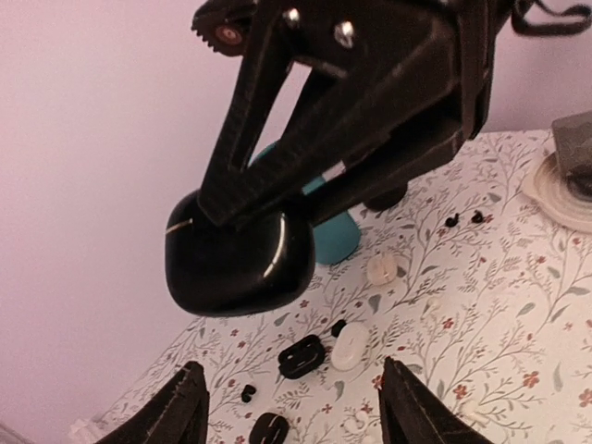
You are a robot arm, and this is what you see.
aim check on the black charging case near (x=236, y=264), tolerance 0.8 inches no
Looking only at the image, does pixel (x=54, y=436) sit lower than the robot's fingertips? yes
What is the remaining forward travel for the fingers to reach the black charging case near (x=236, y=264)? 1.1 centimetres
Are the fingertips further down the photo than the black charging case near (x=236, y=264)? yes
